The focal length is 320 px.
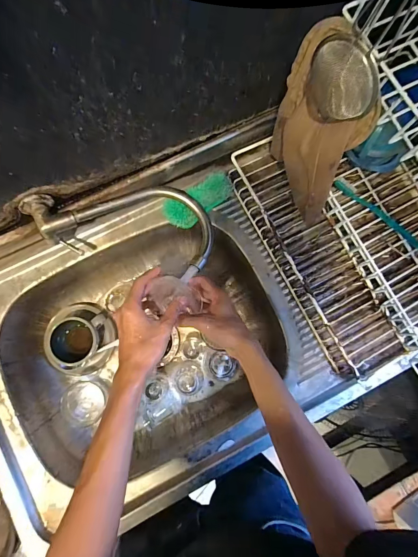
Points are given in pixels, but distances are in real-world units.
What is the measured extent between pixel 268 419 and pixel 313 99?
0.408 m

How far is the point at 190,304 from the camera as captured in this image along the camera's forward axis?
480 millimetres

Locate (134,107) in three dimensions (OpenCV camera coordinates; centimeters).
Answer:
(-9.0, -20.7, 38.2)

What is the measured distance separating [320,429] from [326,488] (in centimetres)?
93.1

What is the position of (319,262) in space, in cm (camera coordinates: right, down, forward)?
(20.1, -3.0, 57.0)

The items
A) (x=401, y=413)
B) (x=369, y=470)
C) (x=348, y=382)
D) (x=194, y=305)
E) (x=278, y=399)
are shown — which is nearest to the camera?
(x=278, y=399)

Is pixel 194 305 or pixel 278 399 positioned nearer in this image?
pixel 278 399

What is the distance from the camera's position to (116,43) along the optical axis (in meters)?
0.295

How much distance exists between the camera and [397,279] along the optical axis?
565 mm

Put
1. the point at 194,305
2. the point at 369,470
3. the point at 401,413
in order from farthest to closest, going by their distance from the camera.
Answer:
the point at 369,470, the point at 401,413, the point at 194,305

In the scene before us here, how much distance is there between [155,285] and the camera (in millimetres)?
465

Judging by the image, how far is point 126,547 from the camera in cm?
54.1

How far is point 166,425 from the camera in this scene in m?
0.631

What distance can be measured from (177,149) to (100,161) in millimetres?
127

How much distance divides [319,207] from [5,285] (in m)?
0.552

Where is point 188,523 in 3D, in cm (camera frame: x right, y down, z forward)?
(-3.3, 40.1, 51.5)

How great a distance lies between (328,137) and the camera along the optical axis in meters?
0.416

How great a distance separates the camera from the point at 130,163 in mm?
487

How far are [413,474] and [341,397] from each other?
558 mm

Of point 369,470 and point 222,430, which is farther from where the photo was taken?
point 369,470

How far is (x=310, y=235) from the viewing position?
573 millimetres

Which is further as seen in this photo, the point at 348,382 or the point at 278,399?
the point at 348,382

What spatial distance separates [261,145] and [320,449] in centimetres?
49.5
